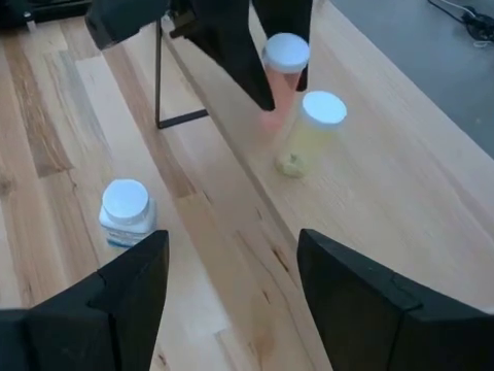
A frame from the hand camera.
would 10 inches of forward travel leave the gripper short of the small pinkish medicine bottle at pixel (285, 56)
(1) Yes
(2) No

(2)

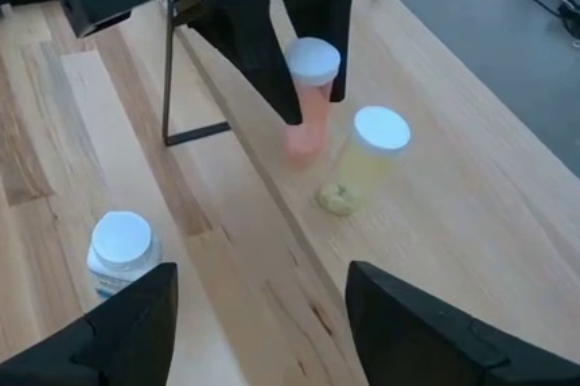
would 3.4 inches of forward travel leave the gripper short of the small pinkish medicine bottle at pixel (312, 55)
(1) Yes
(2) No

(1)

